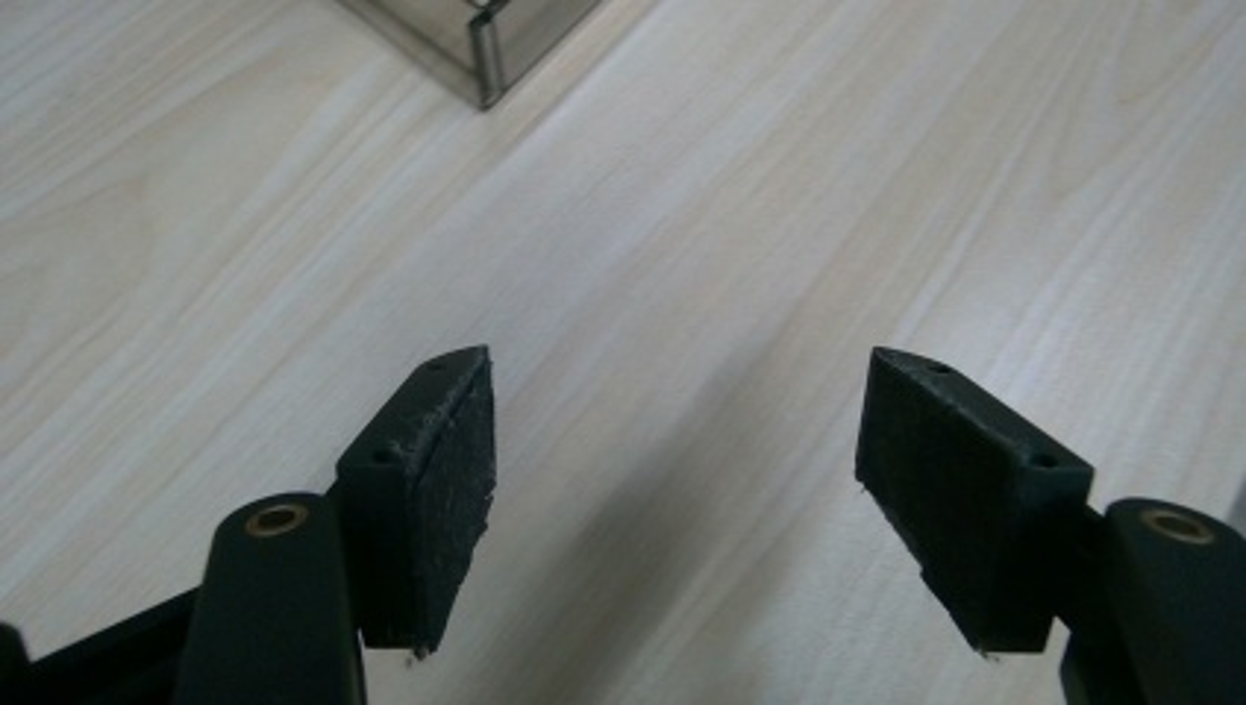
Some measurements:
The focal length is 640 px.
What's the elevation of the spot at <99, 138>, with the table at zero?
around 0.0cm
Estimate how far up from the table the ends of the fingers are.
around 3.4cm
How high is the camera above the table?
around 14.4cm
